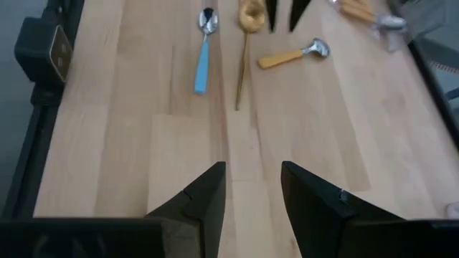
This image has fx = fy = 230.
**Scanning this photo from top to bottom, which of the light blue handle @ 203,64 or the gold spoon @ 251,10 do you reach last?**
the light blue handle

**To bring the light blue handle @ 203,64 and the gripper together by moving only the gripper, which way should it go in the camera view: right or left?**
left

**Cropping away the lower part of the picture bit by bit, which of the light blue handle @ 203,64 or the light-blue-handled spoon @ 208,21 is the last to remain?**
the light-blue-handled spoon

